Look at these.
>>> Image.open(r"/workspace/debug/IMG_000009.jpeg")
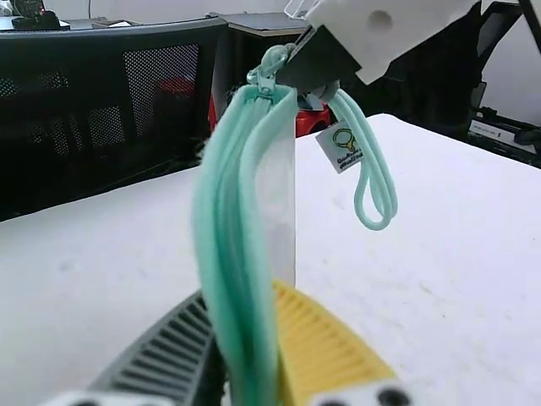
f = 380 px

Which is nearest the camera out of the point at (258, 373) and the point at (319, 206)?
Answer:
That's the point at (258, 373).
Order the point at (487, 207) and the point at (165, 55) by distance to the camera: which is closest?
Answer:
The point at (487, 207), I think.
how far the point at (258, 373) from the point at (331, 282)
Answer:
I'd say 10.3 inches.
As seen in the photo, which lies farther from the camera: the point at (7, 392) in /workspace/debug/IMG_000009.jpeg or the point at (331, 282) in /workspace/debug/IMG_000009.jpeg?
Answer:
The point at (331, 282) in /workspace/debug/IMG_000009.jpeg is farther.
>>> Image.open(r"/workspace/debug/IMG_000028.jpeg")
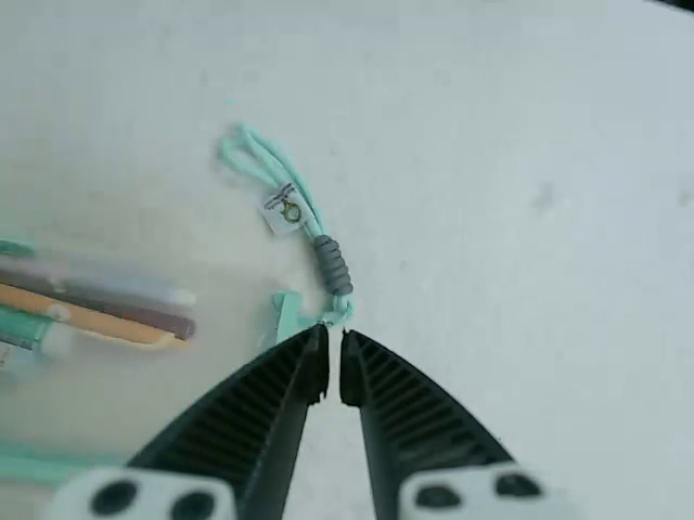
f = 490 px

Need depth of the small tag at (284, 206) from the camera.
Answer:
It's 12.3 inches away.
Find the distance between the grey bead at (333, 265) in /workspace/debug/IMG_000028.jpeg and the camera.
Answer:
Around 12.0 inches.
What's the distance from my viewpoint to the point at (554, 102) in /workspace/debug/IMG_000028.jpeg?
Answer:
Approximately 13.7 inches.
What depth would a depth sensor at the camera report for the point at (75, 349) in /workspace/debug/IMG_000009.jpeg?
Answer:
The depth is 11.5 inches.
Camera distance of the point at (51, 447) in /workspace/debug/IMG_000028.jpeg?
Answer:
I'd estimate 10.7 inches.
